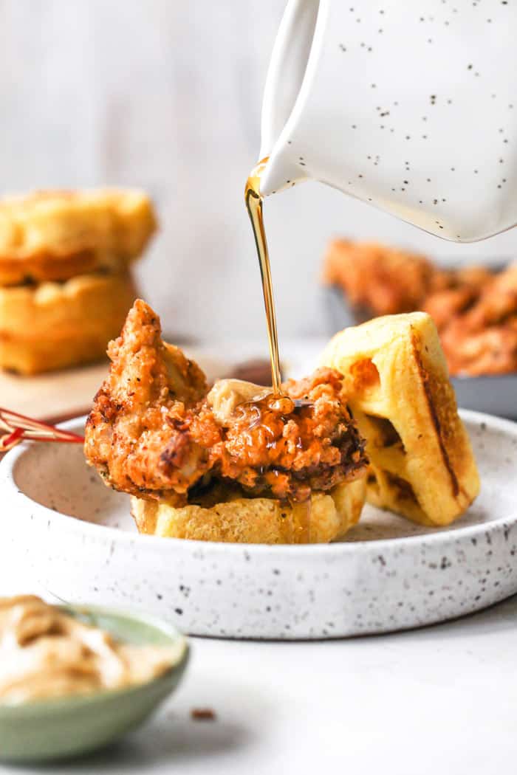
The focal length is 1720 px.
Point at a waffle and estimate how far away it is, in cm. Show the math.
Pixel: (256, 517)
Opposite edges: (136, 522), (361, 510)
Span in the image = √((361 - 136)² + (522 - 510)²) = 225 px
Actual span ≈ 8.7 cm
Depth = focal length × actual span / span in the image = 1720 × 8.7 / 225 = 66.5 cm
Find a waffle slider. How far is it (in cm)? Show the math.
Pixel: (224, 447)
Opposite edges: (96, 401), (363, 498)
Span in the image = √((363 - 96)² + (498 - 401)²) = 284 px
Actual span ≈ 10.9 cm
Depth = focal length × actual span / span in the image = 1720 × 10.9 / 284 = 66.0 cm
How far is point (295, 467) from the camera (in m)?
0.65
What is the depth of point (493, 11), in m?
0.62
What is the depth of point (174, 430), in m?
0.65
